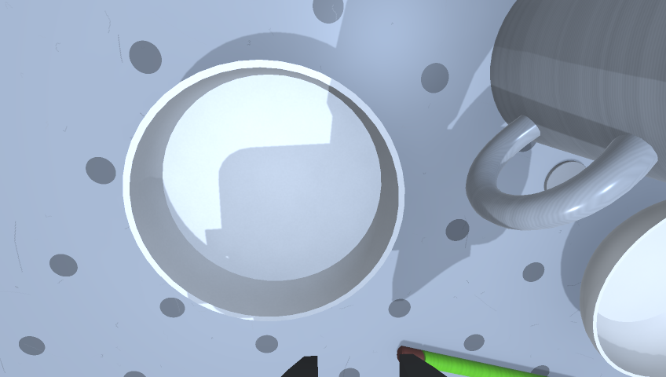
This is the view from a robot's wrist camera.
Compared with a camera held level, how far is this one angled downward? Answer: about 71°
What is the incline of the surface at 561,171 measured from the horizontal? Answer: about 0°
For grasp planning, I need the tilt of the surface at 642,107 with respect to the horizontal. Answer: about 89°
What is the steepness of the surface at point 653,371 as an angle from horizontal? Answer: about 82°
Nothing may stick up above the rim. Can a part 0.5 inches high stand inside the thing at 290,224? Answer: yes
